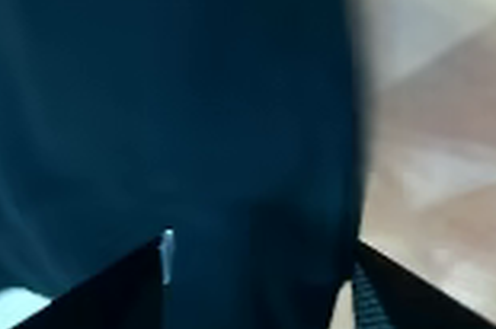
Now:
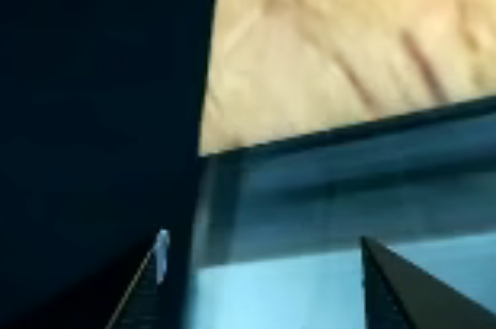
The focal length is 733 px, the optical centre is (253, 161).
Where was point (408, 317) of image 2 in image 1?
on the gripper
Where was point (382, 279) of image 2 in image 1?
on the gripper
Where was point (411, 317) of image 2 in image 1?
on the gripper
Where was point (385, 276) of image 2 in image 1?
on the gripper
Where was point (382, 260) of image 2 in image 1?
on the gripper
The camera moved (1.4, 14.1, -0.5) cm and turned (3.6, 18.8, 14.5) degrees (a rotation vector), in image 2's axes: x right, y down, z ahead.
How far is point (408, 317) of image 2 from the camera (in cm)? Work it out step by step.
Match in image 1: it moves with the camera, so can't triangulate
Depth by eye ~ 15.4 cm
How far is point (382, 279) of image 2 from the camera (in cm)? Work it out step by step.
Match in image 1: it moves with the camera, so can't triangulate
Depth by eye ~ 17.3 cm
